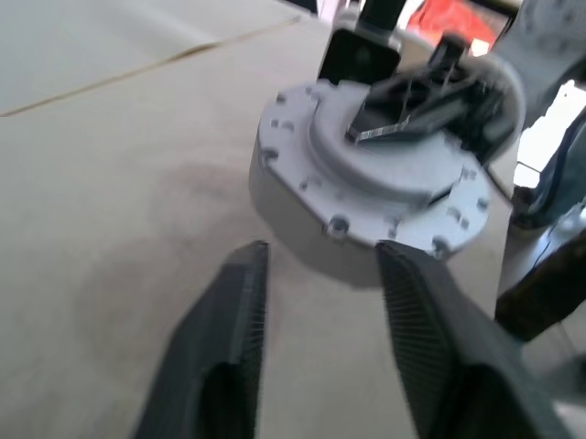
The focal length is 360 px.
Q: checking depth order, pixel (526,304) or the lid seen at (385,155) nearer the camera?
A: Of pixel (526,304) and the lid seen at (385,155), the camera is closer to the lid seen at (385,155).
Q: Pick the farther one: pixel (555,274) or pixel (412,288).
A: Of the pair pixel (555,274) and pixel (412,288), the one farther out is pixel (555,274).
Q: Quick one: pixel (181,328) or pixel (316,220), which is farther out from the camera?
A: Of the two, pixel (316,220) and pixel (181,328), the farther is pixel (316,220).
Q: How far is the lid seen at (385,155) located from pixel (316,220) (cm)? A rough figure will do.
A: As the crow flies, the lid seen at (385,155) to pixel (316,220) is 3 centimetres.
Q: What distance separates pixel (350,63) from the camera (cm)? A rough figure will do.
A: In camera coordinates, pixel (350,63) has a depth of 21 centimetres.
